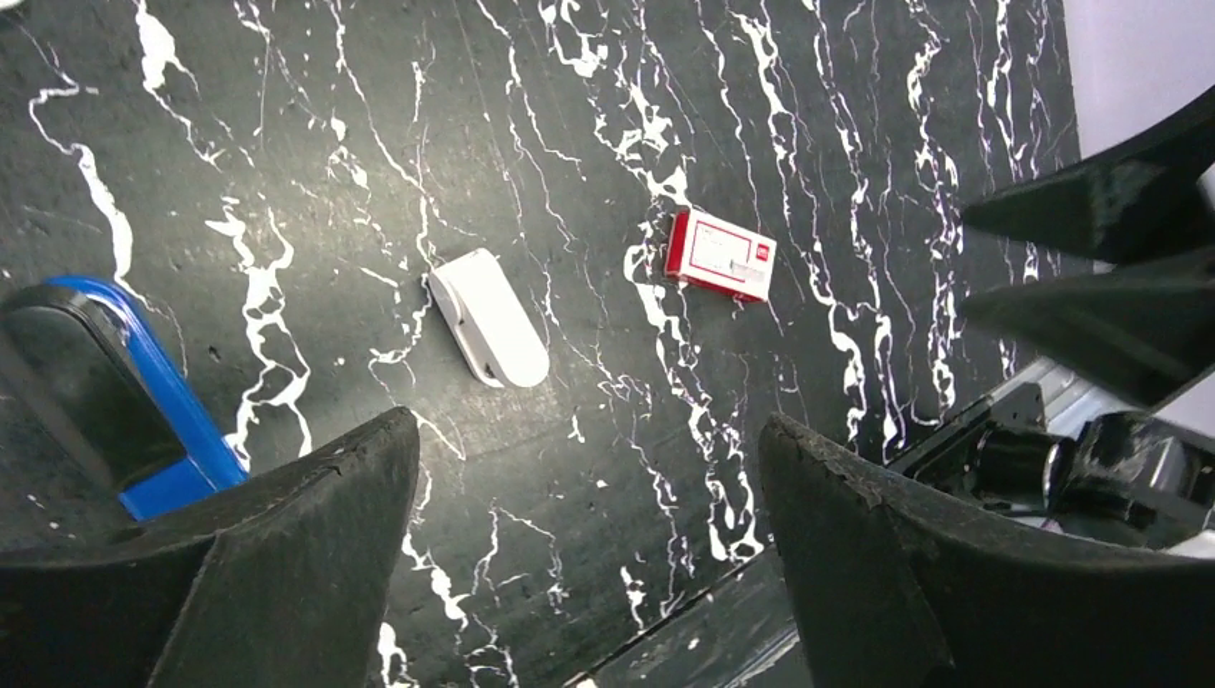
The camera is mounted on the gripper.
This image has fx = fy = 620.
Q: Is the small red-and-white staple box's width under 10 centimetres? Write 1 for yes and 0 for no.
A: 1
